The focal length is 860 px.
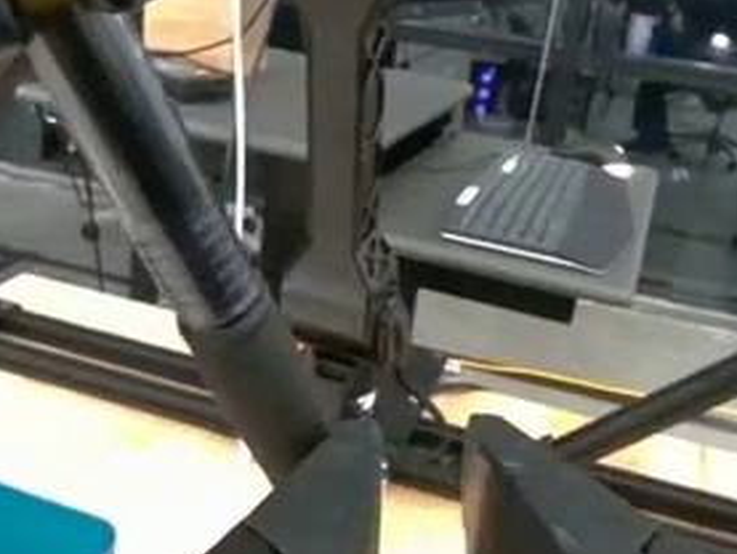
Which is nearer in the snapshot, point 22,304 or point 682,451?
point 682,451

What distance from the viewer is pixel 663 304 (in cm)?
329.3

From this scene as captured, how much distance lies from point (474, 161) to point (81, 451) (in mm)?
778

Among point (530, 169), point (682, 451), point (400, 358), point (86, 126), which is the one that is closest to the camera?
point (86, 126)

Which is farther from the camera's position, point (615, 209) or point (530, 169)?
point (530, 169)

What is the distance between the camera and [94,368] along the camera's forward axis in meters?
0.725

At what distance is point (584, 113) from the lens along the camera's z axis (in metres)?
3.463

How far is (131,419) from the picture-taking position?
0.684m

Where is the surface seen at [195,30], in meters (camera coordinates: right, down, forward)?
(-0.248, -0.350, 1.234)

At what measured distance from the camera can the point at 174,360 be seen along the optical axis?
750mm

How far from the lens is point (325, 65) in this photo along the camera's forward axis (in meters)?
0.512

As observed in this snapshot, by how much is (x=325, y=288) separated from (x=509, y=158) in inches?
29.98

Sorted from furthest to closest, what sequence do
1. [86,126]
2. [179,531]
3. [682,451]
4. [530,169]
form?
1. [530,169]
2. [682,451]
3. [179,531]
4. [86,126]

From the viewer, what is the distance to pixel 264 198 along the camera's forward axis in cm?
102.9

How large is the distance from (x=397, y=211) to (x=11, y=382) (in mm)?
482

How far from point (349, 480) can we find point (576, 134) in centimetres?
355.3

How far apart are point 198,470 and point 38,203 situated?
10.588 ft

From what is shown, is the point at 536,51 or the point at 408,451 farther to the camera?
the point at 536,51

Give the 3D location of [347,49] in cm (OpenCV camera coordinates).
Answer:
(-1.3, -13.0, 50.0)

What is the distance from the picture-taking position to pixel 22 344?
0.748m

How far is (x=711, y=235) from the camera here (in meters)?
3.496

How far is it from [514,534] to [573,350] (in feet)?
9.119

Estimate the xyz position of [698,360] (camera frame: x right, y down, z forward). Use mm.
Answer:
(1086, 279, 2862)
